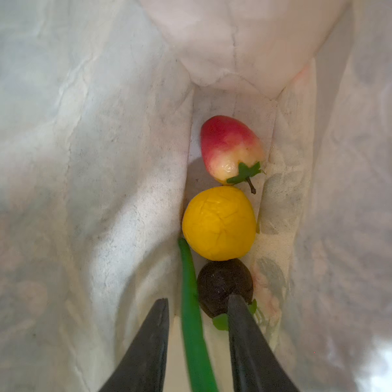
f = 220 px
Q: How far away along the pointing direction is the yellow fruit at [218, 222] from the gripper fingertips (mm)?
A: 63
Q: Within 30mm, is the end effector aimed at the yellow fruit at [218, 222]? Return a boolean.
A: true
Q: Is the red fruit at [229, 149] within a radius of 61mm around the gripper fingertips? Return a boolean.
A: false
